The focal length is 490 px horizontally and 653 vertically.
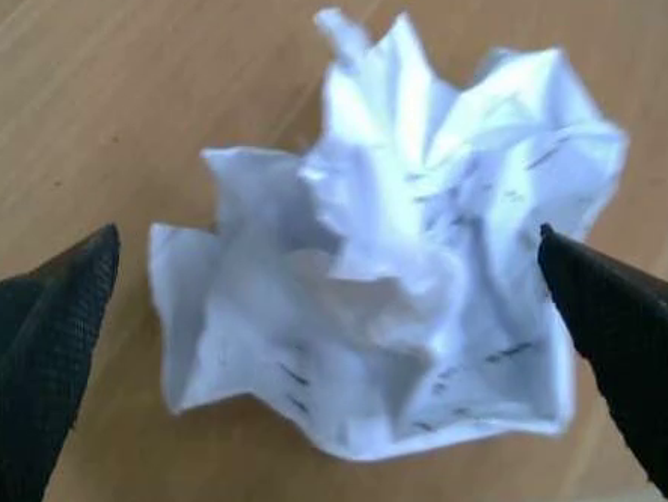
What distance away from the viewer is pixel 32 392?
75 mm

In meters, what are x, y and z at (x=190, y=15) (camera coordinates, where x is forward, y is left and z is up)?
(0.229, 0.071, 0.087)

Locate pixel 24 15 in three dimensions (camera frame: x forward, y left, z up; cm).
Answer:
(22.5, 15.6, 8.9)

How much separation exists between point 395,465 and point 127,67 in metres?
0.175

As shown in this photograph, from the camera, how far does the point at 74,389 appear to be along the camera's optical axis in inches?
3.55

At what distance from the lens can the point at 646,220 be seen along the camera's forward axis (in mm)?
206

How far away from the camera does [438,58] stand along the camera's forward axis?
0.228m

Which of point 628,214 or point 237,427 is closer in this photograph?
point 237,427

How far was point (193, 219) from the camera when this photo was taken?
194mm

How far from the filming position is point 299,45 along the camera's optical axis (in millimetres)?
227

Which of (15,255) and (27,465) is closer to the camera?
(27,465)

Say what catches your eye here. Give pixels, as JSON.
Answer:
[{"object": "crumpled white paper wad", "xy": [401, 261]}]

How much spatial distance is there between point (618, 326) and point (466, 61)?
0.487 ft

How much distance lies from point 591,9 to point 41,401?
25.8cm

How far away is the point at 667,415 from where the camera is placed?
0.090 m

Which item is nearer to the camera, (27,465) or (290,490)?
(27,465)

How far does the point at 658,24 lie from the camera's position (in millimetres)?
240

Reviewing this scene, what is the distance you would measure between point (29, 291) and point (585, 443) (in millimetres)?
175
